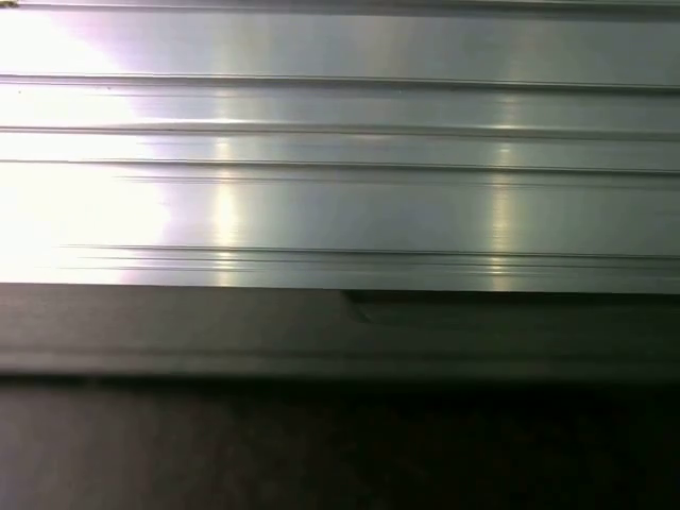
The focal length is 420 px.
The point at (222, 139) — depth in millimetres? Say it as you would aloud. two hundred millimetres
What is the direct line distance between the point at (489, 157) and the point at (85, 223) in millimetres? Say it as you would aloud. two hundred six millimetres
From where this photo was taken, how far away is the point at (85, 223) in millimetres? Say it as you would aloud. two hundred eighteen millimetres
